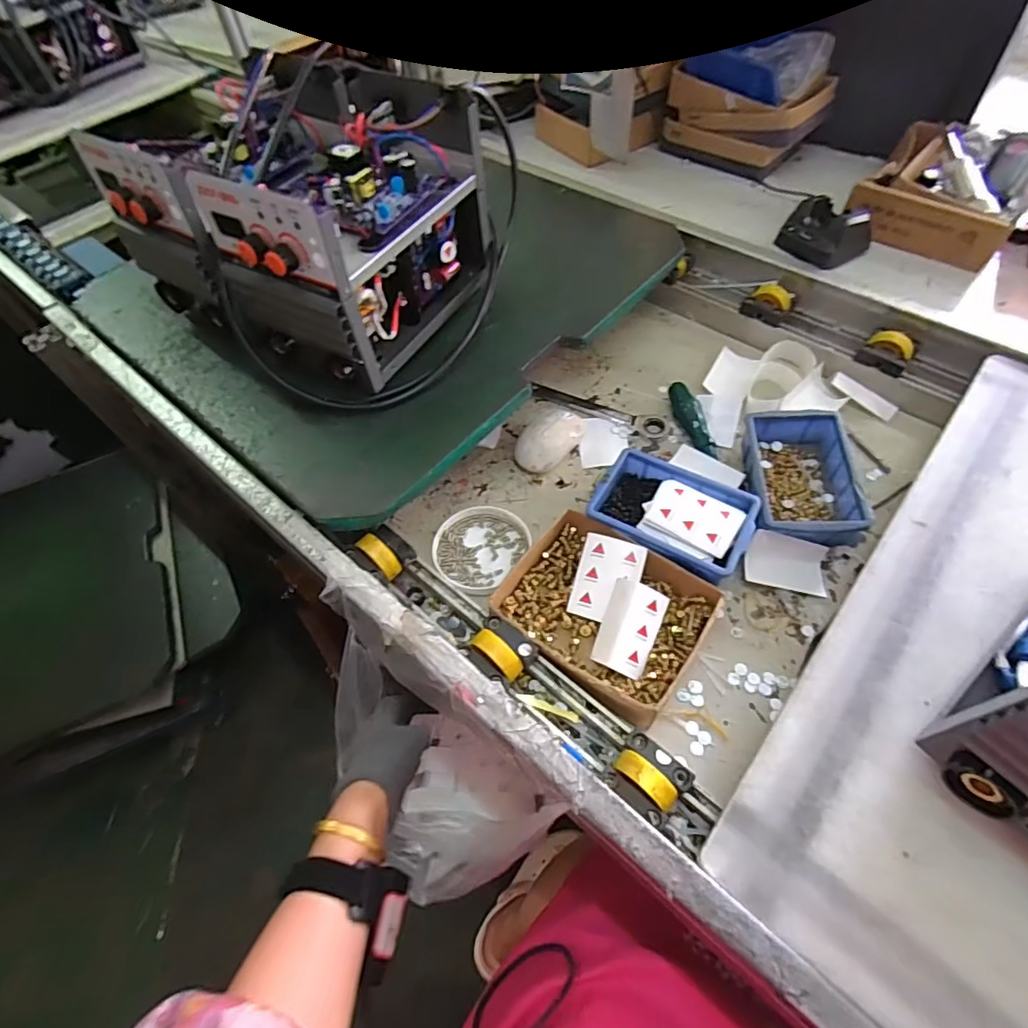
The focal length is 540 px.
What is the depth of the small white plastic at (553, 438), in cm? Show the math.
Edge pixels: (519, 468), (576, 414)
Real size ≈ 8.9 cm
Apparent size = sqrt((576 - 519)^2 + (468 - 414)^2) = 79 px
Distance from the camera = focal length * real size / apparent size = 540 * 8.9 / 79 = 60.8 cm
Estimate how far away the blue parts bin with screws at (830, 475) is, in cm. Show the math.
Edge pixels: (807, 411), (807, 541)
Real size ≈ 13.3 cm
Apparent size = 541 - 411 = 130 px
Distance from the camera = focal length * real size / apparent size = 540 * 13.3 / 130 = 55.2 cm
